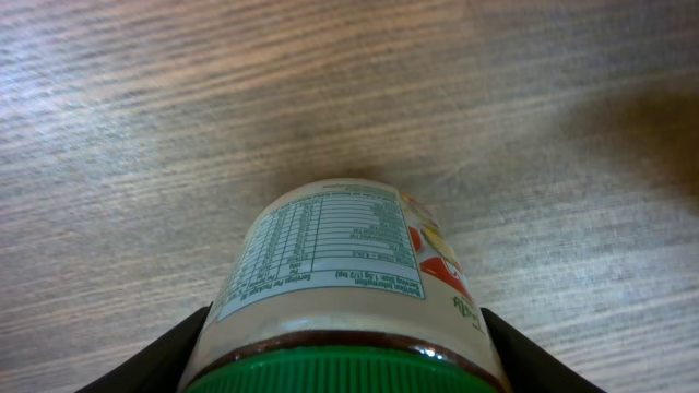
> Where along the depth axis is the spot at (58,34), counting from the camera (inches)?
4.2 inches.
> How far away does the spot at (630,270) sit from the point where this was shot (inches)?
5.7 inches.
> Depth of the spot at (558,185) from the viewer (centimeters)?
13.2 centimeters.
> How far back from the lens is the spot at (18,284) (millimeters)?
128 millimeters.
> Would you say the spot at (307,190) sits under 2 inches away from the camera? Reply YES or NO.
NO.
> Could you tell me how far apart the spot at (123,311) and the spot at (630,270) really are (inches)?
8.0 inches.
